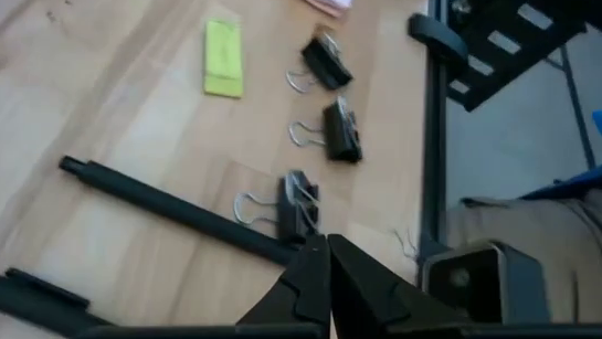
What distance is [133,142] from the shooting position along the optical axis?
0.156 m

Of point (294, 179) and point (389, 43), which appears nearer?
point (294, 179)

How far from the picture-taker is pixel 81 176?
0.455 feet

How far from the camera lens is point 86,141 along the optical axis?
149mm

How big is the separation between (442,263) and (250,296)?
9.1 cm

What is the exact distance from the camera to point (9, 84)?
14.7 centimetres

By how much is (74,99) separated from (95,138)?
2.1cm

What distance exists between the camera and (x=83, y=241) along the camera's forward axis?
5.16 inches

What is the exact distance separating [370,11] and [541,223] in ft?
1.194

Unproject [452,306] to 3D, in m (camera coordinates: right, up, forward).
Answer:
(0.066, -0.059, 0.154)

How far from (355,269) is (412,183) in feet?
0.464

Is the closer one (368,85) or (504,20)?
(368,85)

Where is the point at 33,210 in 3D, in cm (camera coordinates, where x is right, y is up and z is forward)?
(-10.0, -1.5, 12.9)

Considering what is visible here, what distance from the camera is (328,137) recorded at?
19.7cm

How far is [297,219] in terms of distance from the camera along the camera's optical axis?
0.161 m

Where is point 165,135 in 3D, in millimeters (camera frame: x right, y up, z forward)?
(-63, 16, 164)

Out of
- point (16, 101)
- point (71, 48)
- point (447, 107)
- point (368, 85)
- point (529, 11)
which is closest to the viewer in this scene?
point (16, 101)

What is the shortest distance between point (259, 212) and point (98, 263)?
0.068m

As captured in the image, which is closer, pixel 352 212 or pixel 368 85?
pixel 352 212

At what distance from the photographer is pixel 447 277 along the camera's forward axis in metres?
0.162

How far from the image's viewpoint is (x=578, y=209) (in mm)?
475

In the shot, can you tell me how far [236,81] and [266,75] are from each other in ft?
0.068

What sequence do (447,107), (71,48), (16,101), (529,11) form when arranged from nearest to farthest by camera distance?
(16,101) → (71,48) → (447,107) → (529,11)
